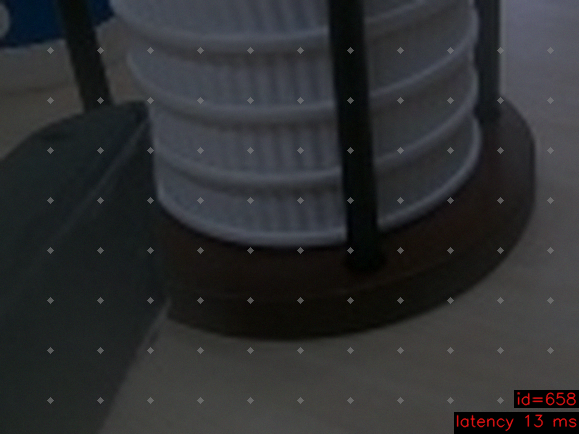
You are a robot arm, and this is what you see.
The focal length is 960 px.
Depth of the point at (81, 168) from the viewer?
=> 3.5 inches.
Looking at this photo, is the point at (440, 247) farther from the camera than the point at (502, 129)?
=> No.
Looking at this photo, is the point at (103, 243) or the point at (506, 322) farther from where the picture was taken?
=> The point at (506, 322).
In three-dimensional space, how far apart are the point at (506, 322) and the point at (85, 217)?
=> 5.0 inches.
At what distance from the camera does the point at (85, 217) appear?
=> 3.4 inches.
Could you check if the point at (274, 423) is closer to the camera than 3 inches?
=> No.
